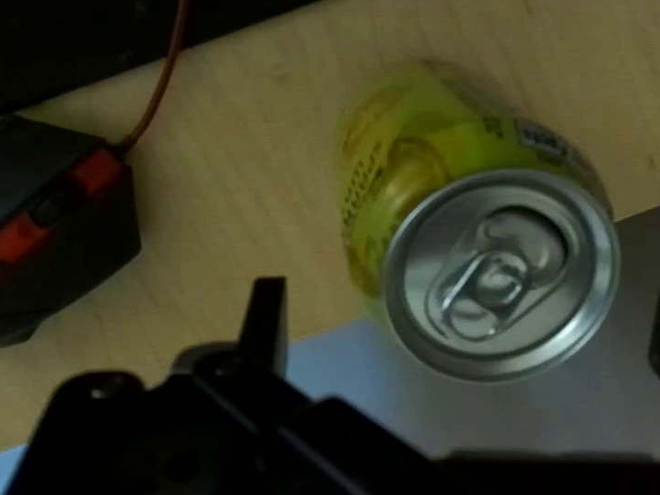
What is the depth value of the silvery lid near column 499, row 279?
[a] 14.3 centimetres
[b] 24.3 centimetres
[a] 14.3 centimetres

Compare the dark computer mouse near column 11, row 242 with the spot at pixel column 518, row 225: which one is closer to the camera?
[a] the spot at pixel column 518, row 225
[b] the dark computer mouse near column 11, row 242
[a] the spot at pixel column 518, row 225

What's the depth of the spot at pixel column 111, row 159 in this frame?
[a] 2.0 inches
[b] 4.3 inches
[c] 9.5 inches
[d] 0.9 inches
[c] 9.5 inches

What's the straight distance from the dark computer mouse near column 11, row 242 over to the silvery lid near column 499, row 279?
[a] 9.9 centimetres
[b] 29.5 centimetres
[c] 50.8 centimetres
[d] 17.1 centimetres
[d] 17.1 centimetres

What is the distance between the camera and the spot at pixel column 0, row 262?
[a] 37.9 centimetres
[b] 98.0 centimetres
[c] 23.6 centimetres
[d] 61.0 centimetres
[c] 23.6 centimetres

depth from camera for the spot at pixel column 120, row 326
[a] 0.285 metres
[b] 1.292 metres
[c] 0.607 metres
[a] 0.285 metres

